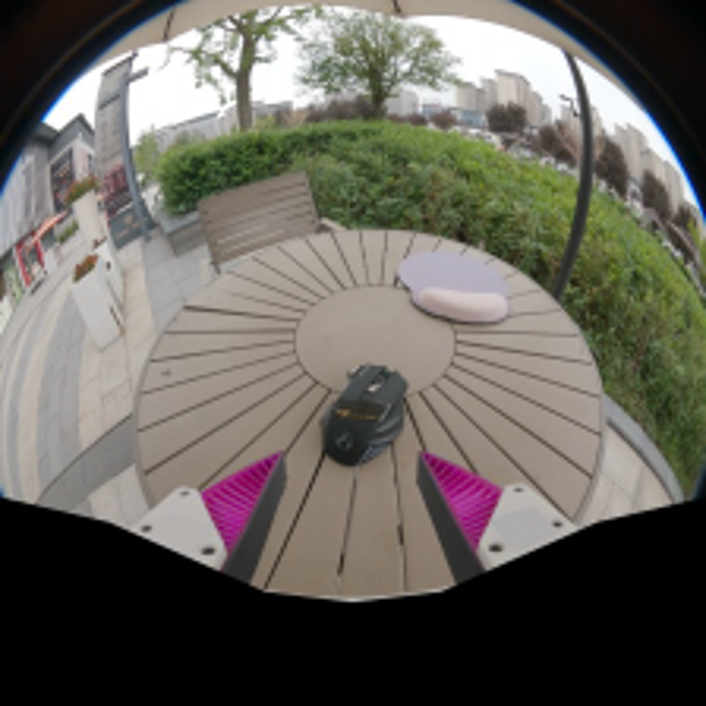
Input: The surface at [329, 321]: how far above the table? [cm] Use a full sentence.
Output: Measured up from the table, the surface at [329, 321] is at 0.0 cm.
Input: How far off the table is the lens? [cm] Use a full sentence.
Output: The lens's height over the table is 28.7 cm.
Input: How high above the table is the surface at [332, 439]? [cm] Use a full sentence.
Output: Measured up from the table, the surface at [332, 439] is at 2.0 cm.
